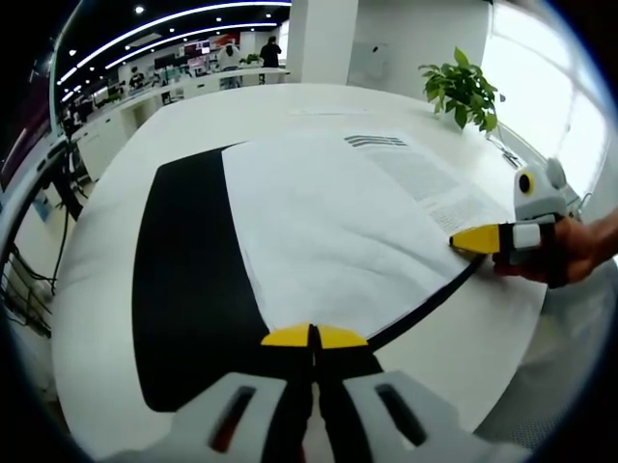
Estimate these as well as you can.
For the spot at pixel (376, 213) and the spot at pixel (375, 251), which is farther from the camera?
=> the spot at pixel (376, 213)
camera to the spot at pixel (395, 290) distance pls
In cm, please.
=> 13.8 centimetres
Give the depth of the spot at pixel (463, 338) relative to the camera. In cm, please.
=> 11.5 centimetres
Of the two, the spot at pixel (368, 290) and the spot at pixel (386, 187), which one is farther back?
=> the spot at pixel (386, 187)
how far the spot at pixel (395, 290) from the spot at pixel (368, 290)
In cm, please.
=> 2.1 centimetres
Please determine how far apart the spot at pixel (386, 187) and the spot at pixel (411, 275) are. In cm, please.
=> 11.5 centimetres
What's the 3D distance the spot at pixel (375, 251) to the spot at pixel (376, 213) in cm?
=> 4.7 centimetres
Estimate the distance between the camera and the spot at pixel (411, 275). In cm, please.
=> 14.6 centimetres
